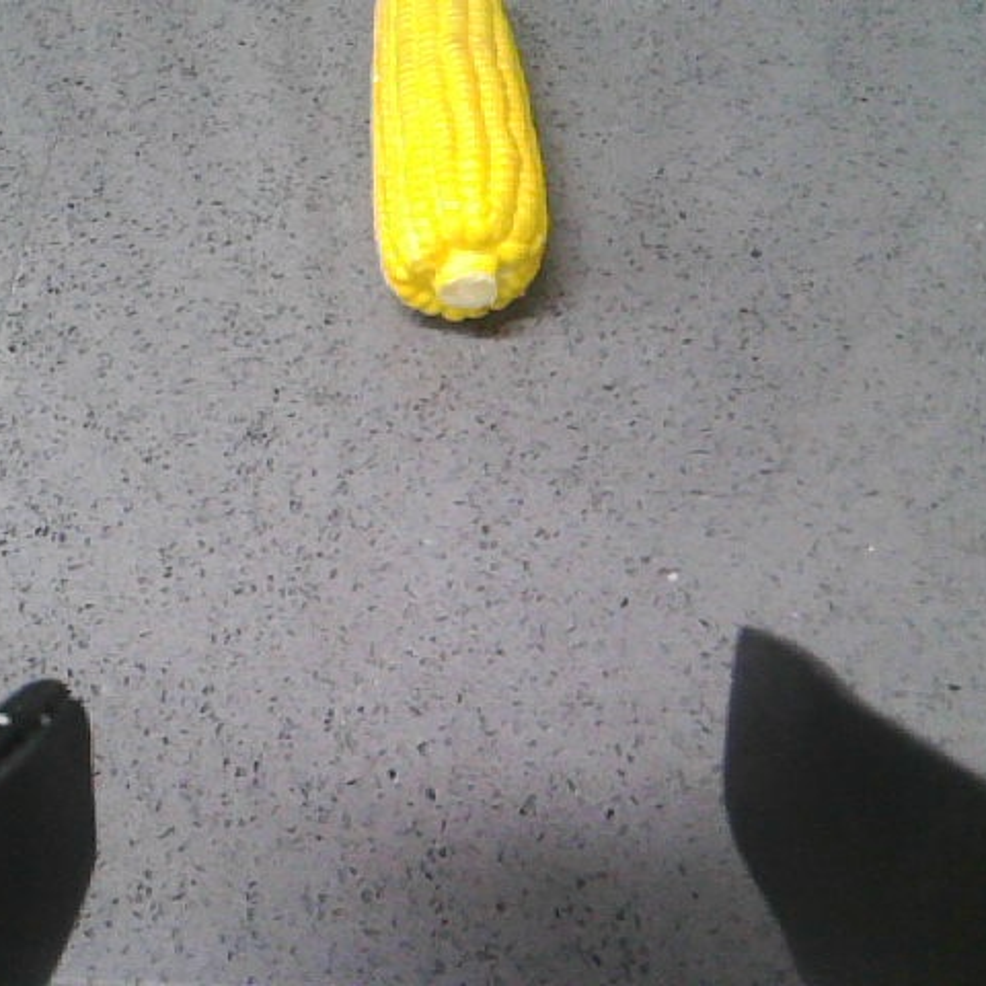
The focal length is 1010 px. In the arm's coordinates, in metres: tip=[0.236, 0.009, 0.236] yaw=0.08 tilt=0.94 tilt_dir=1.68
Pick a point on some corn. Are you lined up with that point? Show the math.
Corn: at (459, 169)
Where the gripper would land if lowered vertically: (451, 936)
Error right in the picture ≈ 0.012 m
Error up in the picture ≈ 0.190 m
Picture right, in the arm's axes = (cos(yaw), sin(yaw)) = (cos(0.08), sin(0.08)) = (0.997, 0.080)
Picture up, in the arm's axes = (-sin(yaw), cos(yaw)) = (-0.080, 0.997)
Move = error right · picture right + error up · picture up = 0.012 · (0.997, 0.080) + 0.190 · (-0.080, 0.997) = (-0.003, 0.190) m
New position = tip + move = (0.236, 0.009) + (-0.003, 0.190) = (0.233, 0.199) m
Distance to move = √((-0.003)² + 0.190²) = 0.190 m
Lined up (within 0.02 m)? 0.190 ≥ 0.02, so no
